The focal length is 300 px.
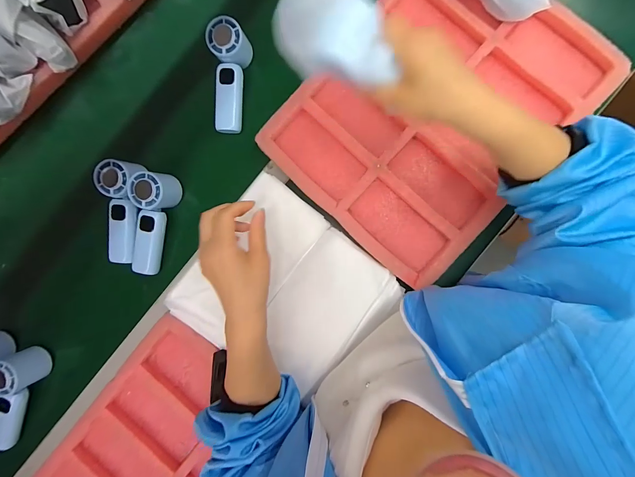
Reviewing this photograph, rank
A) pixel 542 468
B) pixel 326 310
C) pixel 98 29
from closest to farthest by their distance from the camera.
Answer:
pixel 542 468 < pixel 326 310 < pixel 98 29

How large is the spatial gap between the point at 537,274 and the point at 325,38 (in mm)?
274

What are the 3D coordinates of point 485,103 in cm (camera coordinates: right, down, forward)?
(15.1, -12.1, 27.3)

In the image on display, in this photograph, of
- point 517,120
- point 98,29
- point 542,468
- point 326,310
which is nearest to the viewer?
point 542,468

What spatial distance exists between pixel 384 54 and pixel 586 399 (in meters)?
0.298

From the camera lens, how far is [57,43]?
449 mm

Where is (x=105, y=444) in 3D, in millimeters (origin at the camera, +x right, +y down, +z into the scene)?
(-319, 308, 453)

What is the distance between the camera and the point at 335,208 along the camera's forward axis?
17.03 inches

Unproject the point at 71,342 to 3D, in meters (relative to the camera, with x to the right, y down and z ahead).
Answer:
(-0.423, 0.179, 0.520)

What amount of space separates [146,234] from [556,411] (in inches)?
19.81

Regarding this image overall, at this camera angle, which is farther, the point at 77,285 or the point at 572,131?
the point at 77,285

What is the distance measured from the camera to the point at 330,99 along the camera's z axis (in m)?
0.440

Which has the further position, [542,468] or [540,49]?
[540,49]

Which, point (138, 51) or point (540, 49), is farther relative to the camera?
point (138, 51)

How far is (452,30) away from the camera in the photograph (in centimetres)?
44.3

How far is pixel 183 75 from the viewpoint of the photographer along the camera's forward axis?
482 millimetres

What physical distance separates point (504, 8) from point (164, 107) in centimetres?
51.6

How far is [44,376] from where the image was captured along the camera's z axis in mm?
480

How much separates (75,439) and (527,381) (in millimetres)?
591

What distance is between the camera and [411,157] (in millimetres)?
439

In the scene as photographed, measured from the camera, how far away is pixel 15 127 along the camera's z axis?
500 mm

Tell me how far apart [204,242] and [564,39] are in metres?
0.563

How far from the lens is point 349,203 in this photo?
1.427 feet
